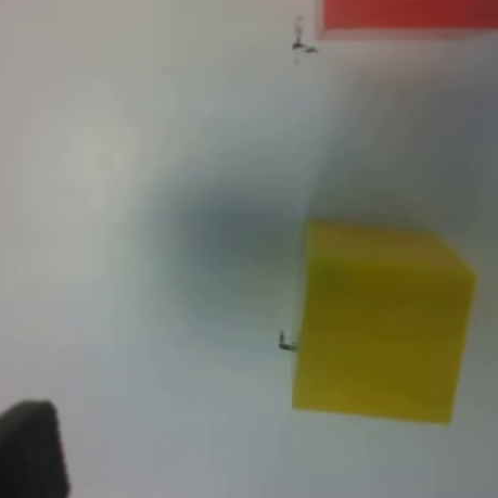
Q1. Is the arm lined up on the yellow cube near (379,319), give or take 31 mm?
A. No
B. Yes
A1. B

